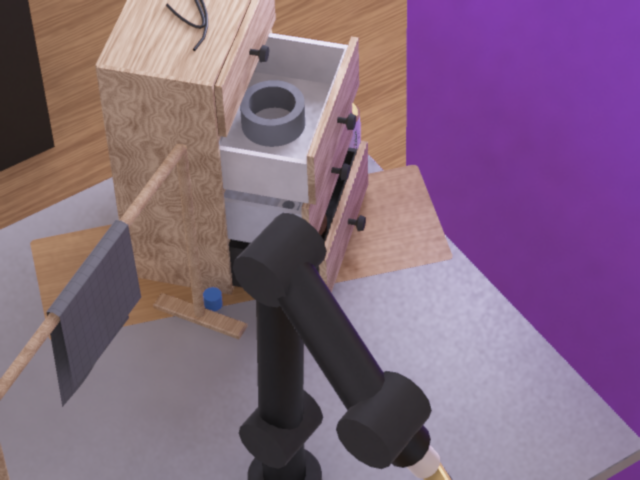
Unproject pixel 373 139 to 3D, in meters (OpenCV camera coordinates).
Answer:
(0.125, -0.235, 4.651)

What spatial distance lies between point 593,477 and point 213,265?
0.709 m

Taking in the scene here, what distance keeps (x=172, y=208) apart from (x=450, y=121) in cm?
74.8

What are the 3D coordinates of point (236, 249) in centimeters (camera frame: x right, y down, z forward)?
(-13.6, 1.5, 324.5)

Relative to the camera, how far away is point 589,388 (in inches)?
124.14

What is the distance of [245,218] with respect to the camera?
3174mm

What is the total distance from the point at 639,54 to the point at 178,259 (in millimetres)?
818

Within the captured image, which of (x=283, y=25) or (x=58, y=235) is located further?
(x=283, y=25)

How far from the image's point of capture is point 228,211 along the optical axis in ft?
10.406

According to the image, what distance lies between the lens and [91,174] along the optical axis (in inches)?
181.14

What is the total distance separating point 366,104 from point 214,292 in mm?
1538

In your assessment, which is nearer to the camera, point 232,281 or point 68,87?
point 232,281

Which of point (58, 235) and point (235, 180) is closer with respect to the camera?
point (235, 180)

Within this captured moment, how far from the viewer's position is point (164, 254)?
128.84 inches

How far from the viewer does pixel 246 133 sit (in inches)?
125.92

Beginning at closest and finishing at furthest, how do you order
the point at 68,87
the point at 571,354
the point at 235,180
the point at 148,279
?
the point at 235,180 → the point at 148,279 → the point at 571,354 → the point at 68,87

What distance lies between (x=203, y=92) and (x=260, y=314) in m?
0.430

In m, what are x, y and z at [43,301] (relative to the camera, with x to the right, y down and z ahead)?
(-0.459, 0.102, 3.307)

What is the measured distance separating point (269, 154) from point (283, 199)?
20.1 cm

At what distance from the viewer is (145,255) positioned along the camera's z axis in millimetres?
3287

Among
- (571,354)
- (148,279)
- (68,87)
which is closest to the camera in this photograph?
(148,279)

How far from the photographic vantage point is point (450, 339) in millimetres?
3228

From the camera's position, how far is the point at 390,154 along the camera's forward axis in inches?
181.76
